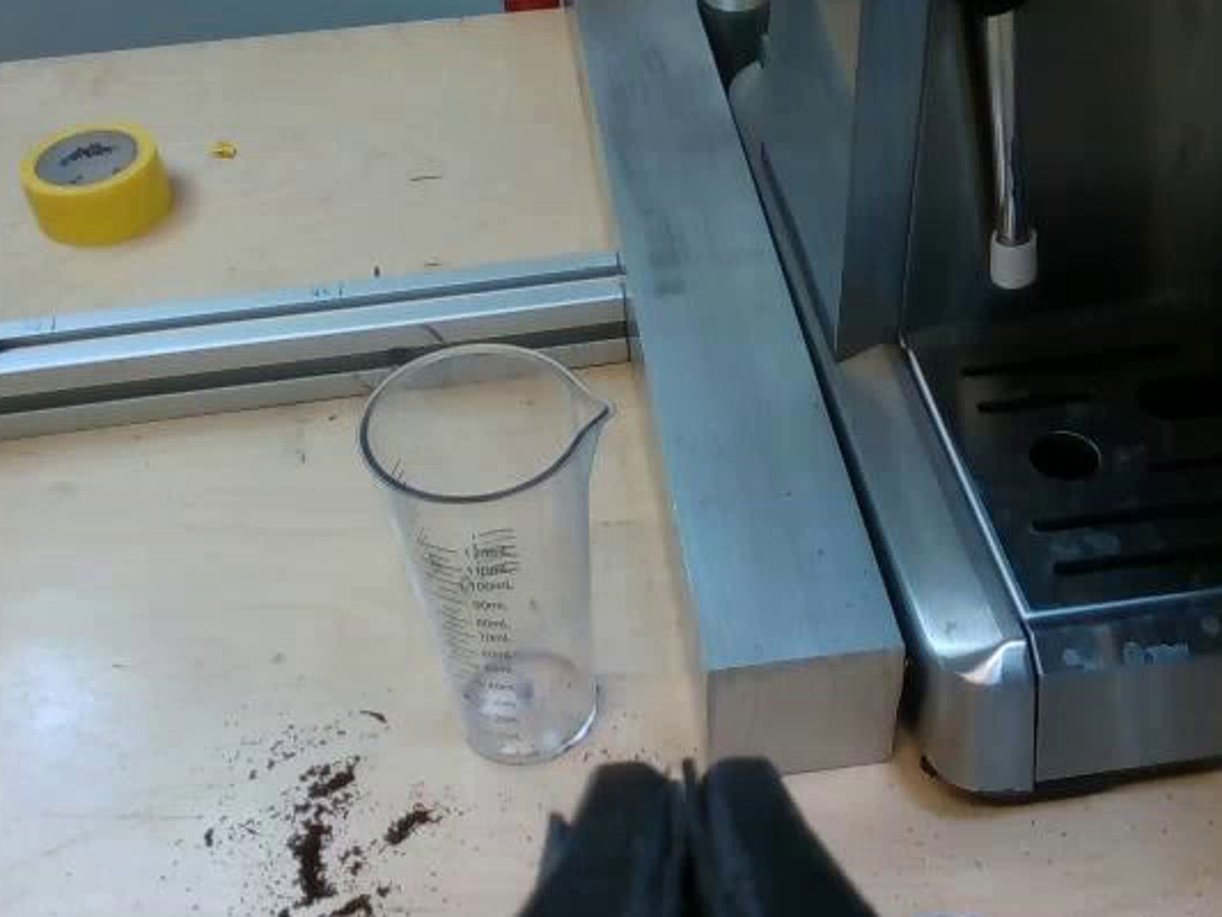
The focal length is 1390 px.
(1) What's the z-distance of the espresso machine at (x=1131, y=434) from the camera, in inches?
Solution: about 15.2 inches
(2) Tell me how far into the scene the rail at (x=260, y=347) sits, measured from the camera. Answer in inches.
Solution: about 19.0 inches
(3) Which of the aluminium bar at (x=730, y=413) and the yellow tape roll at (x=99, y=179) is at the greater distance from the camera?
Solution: the yellow tape roll
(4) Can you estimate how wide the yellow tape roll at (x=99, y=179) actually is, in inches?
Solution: about 2.1 inches
